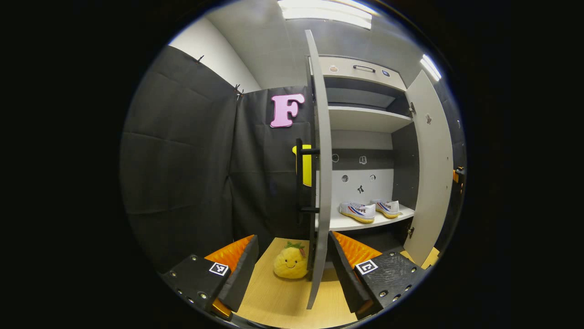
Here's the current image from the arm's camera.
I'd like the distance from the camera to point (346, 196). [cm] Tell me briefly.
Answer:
Looking through the camera, point (346, 196) is about 72.2 centimeters away.
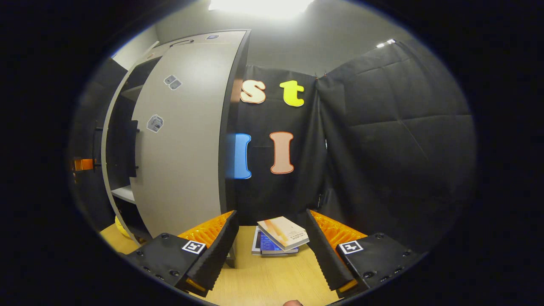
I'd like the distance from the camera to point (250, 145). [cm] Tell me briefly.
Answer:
Looking through the camera, point (250, 145) is about 83.2 centimeters away.
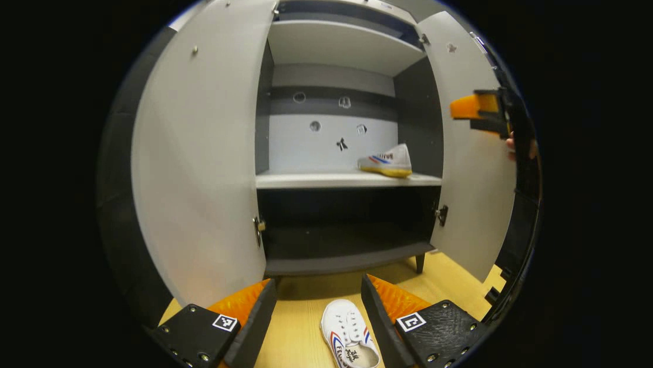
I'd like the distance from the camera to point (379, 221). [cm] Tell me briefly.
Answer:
Looking through the camera, point (379, 221) is about 58.7 centimeters away.
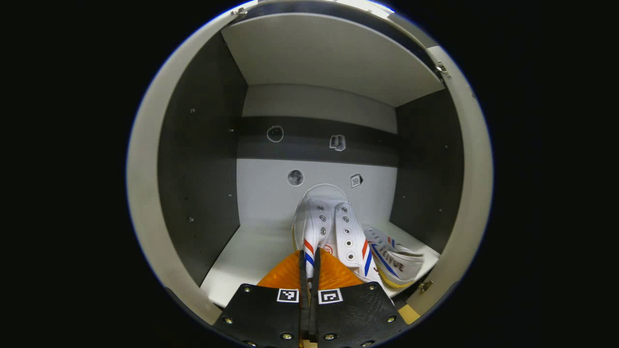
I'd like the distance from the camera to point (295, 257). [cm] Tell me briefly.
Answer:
Looking through the camera, point (295, 257) is about 10.6 centimeters away.
